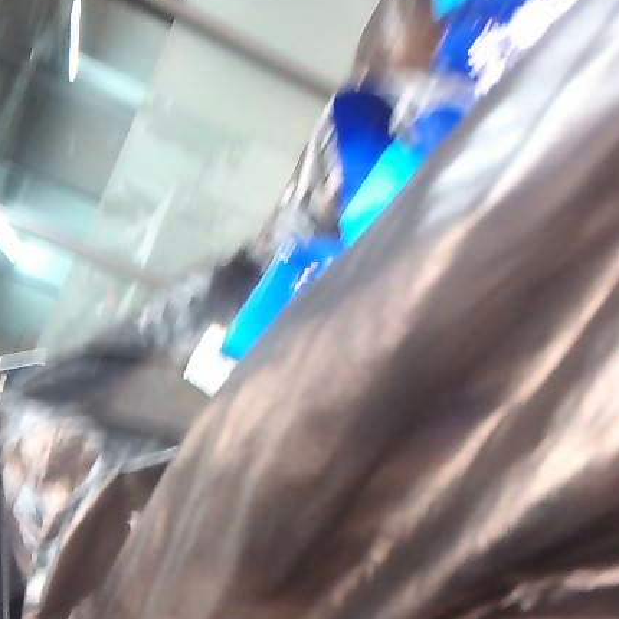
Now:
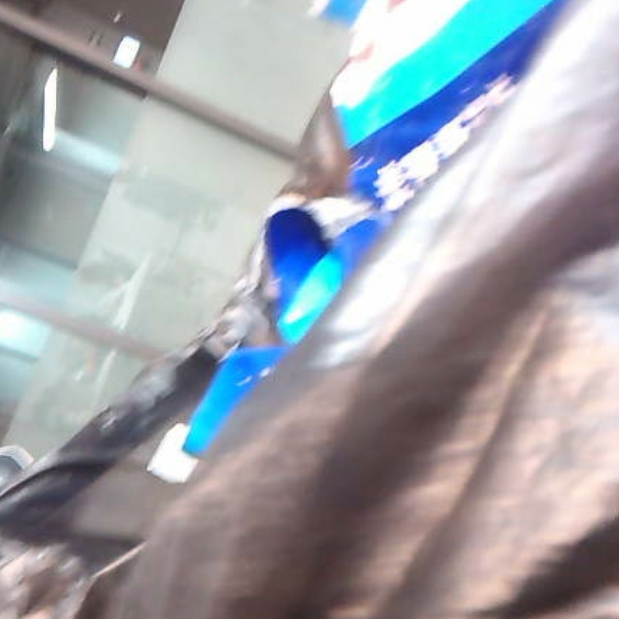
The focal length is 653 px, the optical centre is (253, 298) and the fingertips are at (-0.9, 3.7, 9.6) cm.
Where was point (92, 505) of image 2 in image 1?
[125, 394]
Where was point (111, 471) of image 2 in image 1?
[144, 367]
